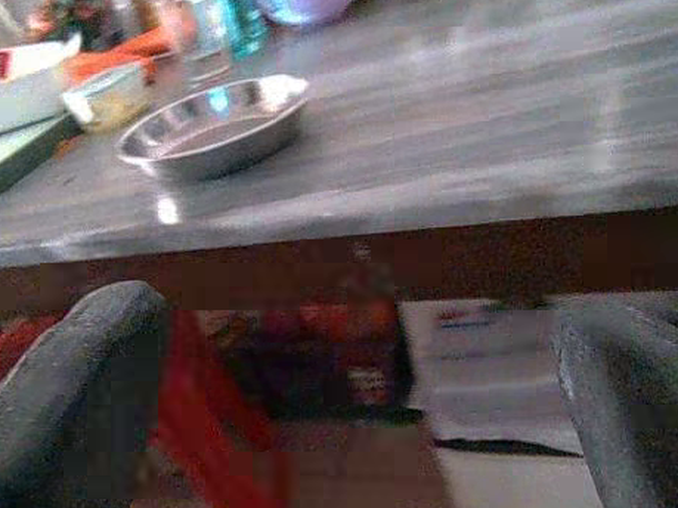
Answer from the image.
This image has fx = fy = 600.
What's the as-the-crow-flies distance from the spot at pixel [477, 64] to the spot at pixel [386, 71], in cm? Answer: roughly 8 cm
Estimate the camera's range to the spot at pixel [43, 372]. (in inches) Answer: roughly 3 in
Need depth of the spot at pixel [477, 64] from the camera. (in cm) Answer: roughly 46 cm
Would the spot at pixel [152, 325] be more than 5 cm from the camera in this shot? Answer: yep
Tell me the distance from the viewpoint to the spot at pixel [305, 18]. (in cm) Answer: roughly 74 cm
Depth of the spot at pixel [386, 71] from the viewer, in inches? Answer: roughly 20 in
